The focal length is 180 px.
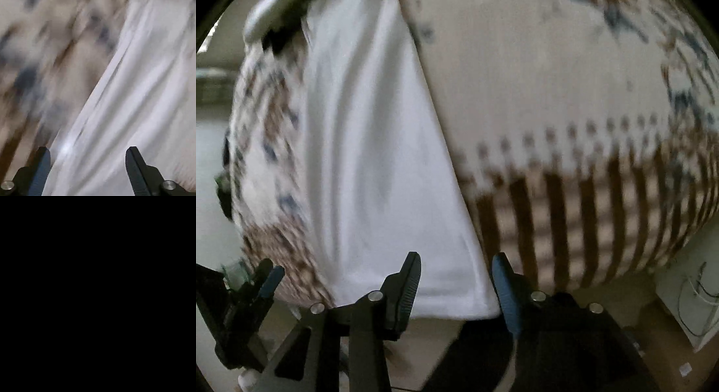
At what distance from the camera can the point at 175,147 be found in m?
0.357

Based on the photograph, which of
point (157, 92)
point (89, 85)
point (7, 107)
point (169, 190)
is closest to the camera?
point (169, 190)

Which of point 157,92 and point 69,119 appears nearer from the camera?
point 69,119

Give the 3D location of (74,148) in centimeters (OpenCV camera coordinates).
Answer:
(-3.1, 6.7, 23.1)

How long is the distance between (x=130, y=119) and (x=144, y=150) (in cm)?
6.4

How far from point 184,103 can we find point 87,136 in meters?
0.272

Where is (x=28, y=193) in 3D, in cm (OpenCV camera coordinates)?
(-3.5, 4.8, 7.6)

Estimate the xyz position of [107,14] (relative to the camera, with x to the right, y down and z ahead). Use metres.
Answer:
(0.020, -0.153, 0.304)

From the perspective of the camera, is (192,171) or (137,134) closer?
(137,134)

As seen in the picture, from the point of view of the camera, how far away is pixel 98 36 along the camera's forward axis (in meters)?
0.283

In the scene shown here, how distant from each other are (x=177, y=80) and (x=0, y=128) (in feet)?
1.210

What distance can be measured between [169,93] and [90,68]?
0.643 feet

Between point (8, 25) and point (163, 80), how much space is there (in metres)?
0.305

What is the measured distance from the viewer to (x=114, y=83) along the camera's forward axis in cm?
28.4

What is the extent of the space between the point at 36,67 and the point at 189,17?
1.715 feet

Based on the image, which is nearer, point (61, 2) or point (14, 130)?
point (14, 130)

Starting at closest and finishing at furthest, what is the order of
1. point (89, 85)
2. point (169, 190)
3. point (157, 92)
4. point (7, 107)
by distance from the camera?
1. point (169, 190)
2. point (7, 107)
3. point (89, 85)
4. point (157, 92)

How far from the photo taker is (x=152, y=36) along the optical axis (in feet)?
1.185

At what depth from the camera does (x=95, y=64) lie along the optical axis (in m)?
0.271

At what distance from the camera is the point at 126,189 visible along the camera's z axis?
0.889 feet

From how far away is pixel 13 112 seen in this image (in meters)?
0.198

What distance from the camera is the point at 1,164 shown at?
18.0 centimetres

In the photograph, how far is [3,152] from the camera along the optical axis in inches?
7.24
